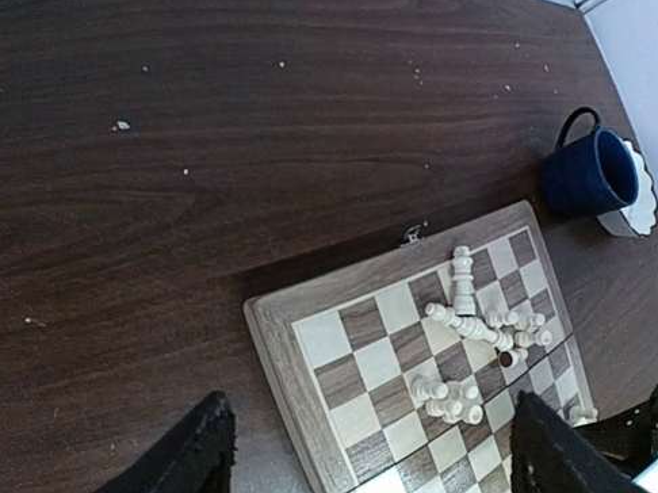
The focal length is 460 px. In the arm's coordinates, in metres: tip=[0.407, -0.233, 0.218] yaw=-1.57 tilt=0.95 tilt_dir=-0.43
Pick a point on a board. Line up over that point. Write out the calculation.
Board: at (344, 339)
Spot straight below the gripper: (206, 380)
Error right in the image ≈ 0.085 m
Error up in the image ≈ 0.033 m
Image right, in the arm's axes = (cos(yaw), sin(yaw)) = (cos(-1.57), sin(-1.57)) = (0.001, -1.000)
Image up, in the arm's axes = (-sin(yaw), cos(yaw)) = (1.000, 0.001)
Move = error right * image right + error up * image up = 0.085 * (0.001, -1.000) + 0.033 * (1.000, 0.001) = (0.033, -0.085) m
New position = tip + move = (0.407, -0.233) + (0.033, -0.085) = (0.440, -0.318) m
Distance to move = sqrt(0.033^2 + (-0.085)^2) = 0.091 m
Lined up before moving (within 0.02 m)? 0.091 >= 0.02, so no
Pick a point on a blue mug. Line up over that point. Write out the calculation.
Blue mug: at (590, 175)
Spot straight below the gripper: (206, 380)
Error right in the image ≈ 0.332 m
Error up in the image ≈ 0.190 m
Image right, in the arm's axes = (cos(yaw), sin(yaw)) = (cos(-1.57), sin(-1.57)) = (0.001, -1.000)
Image up, in the arm's axes = (-sin(yaw), cos(yaw)) = (1.000, 0.001)
Move = error right * image right + error up * image up = 0.332 * (0.001, -1.000) + 0.190 * (1.000, 0.001) = (0.190, -0.332) m
New position = tip + move = (0.407, -0.233) + (0.190, -0.332) = (0.597, -0.565) m
Distance to move = sqrt(0.190^2 + (-0.332)^2) = 0.383 m
Lined up before moving (within 0.02 m)? 0.383 >= 0.02, so no
